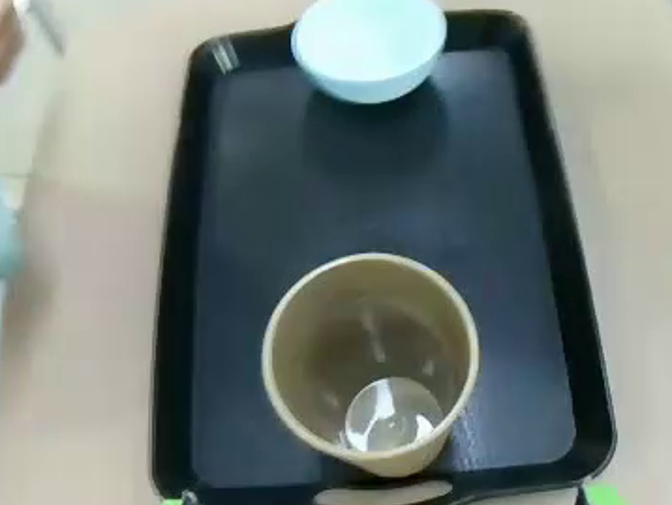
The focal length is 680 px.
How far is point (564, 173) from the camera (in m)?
0.47
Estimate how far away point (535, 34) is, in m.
0.57
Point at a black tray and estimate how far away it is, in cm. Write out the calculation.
Pixel: (442, 177)
Endpoints: (161, 290), (580, 254)
Apparent size = sqrt((580 - 161)^2 + (290 - 254)^2) = 421 px
Real size ≈ 28.6 cm
Distance = focal length * real size / apparent size = 680 * 28.6 / 421 = 46.2 cm
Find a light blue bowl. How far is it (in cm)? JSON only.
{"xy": [366, 42], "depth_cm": 50.3}
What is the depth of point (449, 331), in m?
0.31
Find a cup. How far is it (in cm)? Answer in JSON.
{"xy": [370, 342], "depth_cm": 36.8}
